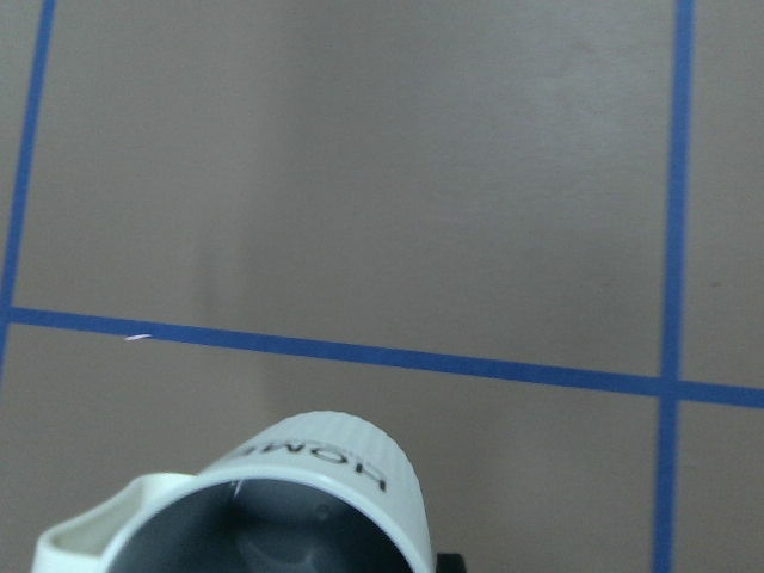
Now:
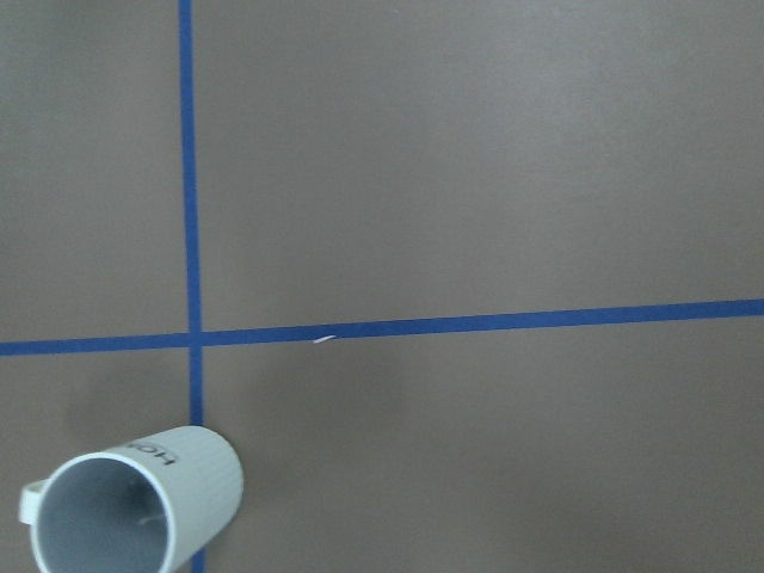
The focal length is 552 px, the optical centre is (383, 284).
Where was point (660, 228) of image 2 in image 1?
[526, 275]
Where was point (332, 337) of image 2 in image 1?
[147, 336]
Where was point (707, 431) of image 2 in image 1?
[536, 517]
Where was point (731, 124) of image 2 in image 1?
[624, 170]
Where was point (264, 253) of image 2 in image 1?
[94, 230]
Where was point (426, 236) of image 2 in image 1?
[270, 241]
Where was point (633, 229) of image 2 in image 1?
[495, 271]
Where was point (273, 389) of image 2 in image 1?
[74, 384]
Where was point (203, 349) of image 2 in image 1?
[10, 325]
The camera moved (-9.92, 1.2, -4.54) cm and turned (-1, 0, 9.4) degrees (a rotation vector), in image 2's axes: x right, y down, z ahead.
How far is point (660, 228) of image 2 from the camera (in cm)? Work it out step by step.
In image 1: (526, 275)
Lens distortion: small
Corrected for the turn = (526, 275) rotated by (1, 0, -9.4) degrees = (522, 242)
Disparity in x = 522 - 660 = -138 px
Pixels from centre = 522 - 383 = 139 px
Depth = (focal length * move right - pixels from centre * move ahead) / disparity = (552 * (-9.92) - 139 * (-4.54)) / (-138) = (-5475.84 - (-631.06)) / (-138) = -4844.78 / (-138) = 35.1 cm
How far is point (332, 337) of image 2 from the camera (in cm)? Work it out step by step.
In image 1: (147, 336)
Lens distortion: small
Corrected for the turn = (147, 336) rotated by (1, 0, -9.4) degrees = (158, 364)
Disparity in x = 158 - 332 = -174 px
Pixels from centre = 158 - 383 = -225 px
Depth = (focal length * move right - pixels from centre * move ahead) / disparity = (552 * (-9.92) - (-225) * (-4.54)) / (-174) = (-5475.84 - 1021.5) / (-174) = -6497.34 / (-174) = 37.3 cm
